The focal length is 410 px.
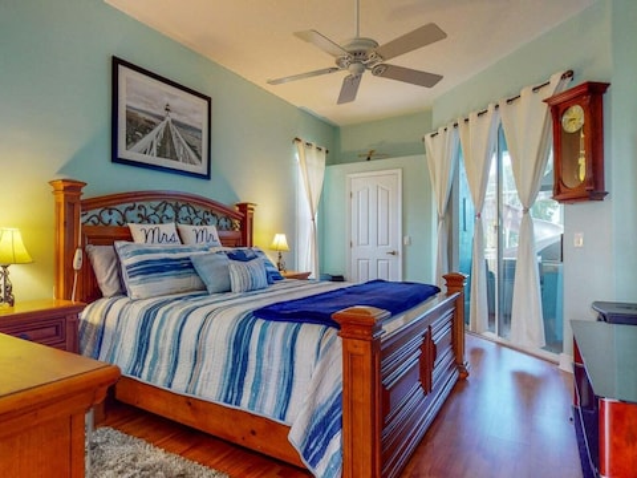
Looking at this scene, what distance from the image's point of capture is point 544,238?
160 inches

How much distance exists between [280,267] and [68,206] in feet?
8.18

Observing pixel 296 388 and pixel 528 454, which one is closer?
pixel 296 388

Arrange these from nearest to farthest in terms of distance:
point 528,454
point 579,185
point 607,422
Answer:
point 607,422, point 528,454, point 579,185

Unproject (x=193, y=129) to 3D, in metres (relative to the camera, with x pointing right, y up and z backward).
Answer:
(-1.19, 1.03, -3.81)

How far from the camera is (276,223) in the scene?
5068mm

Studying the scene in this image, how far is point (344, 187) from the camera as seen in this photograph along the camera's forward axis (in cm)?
602

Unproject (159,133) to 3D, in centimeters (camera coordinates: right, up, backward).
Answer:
(-138, 91, -347)

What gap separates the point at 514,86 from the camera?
4.17 meters

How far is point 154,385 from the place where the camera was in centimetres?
223

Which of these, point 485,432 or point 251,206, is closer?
point 485,432

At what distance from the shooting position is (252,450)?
6.85 ft

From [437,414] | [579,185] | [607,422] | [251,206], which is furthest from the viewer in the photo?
[251,206]

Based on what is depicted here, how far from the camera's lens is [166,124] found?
353 centimetres

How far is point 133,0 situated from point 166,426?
3.01 m

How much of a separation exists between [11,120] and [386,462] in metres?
2.94

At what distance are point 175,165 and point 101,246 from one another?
1080 millimetres

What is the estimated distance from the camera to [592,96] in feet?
10.7

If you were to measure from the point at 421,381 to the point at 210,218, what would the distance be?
98.9 inches

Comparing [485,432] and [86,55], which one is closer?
[485,432]

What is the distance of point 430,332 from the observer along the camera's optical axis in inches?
99.7

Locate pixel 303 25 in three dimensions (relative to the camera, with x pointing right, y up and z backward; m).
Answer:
(-0.14, 1.77, -3.43)

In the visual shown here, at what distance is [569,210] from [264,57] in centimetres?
306
